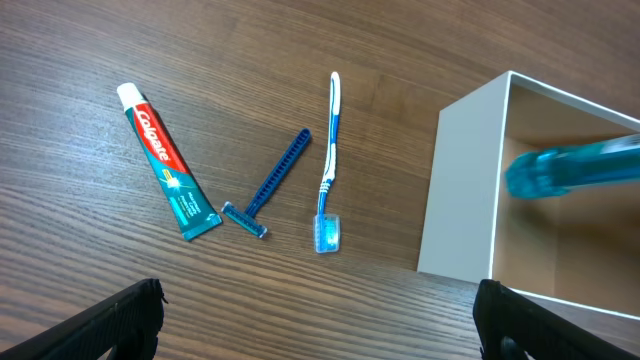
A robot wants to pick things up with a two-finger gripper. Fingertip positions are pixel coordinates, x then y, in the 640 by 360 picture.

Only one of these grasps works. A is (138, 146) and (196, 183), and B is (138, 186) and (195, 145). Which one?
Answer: B

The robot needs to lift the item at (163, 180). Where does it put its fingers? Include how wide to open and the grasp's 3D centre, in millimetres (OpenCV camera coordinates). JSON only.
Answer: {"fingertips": [[140, 173], [191, 147]], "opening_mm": 49, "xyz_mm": [-137, -19, 289]}

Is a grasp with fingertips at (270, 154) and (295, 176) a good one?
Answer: Yes

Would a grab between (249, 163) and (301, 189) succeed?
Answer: Yes

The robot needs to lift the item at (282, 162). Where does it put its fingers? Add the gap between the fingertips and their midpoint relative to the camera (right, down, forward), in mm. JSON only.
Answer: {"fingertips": [[260, 165], [289, 188]], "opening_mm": 35, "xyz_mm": [-43, -4, 313]}

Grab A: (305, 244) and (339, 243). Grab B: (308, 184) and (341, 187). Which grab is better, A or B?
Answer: B

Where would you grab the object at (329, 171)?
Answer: [[314, 158], [342, 160]]

